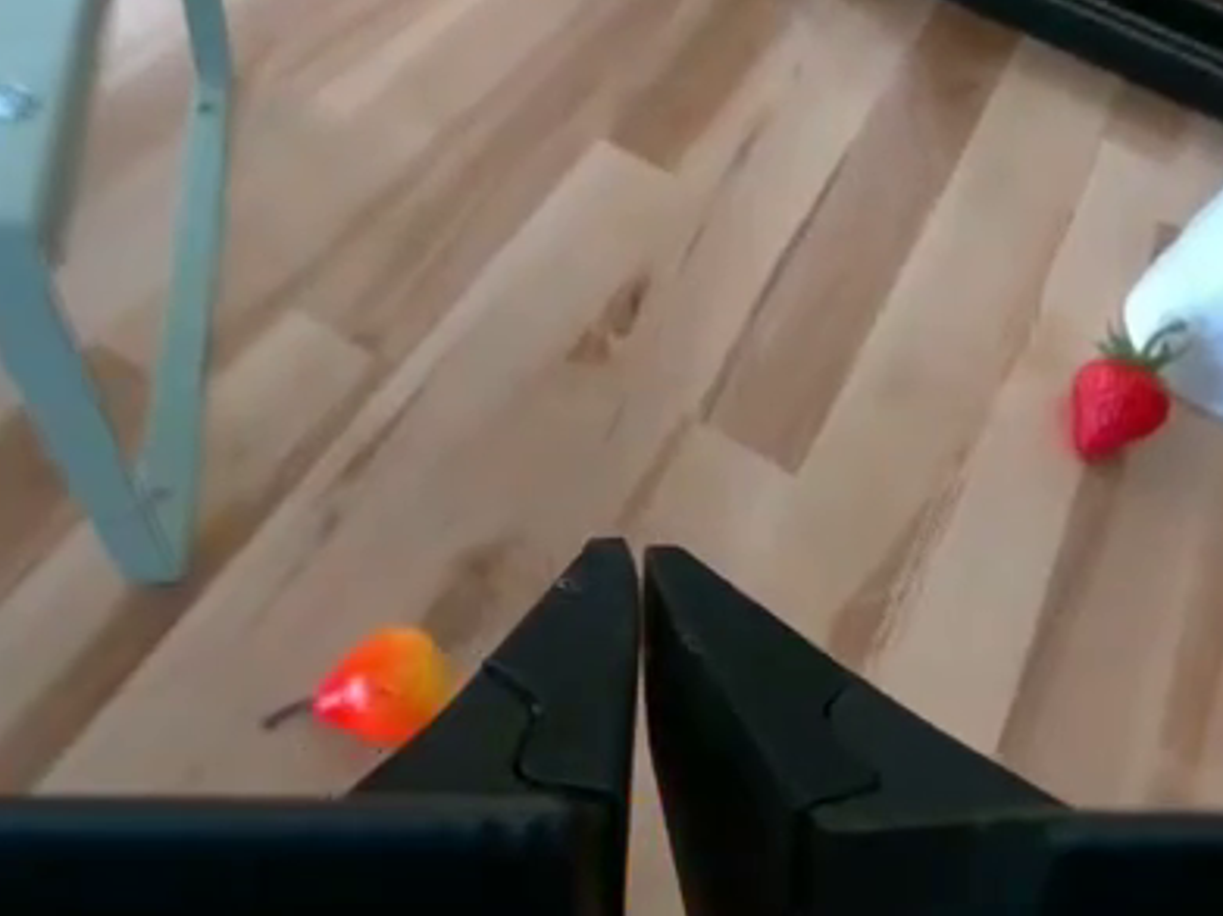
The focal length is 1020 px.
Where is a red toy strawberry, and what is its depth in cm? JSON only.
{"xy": [1118, 411], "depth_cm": 34.9}
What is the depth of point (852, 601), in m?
0.318
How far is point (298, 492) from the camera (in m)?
0.313
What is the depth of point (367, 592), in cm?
29.8
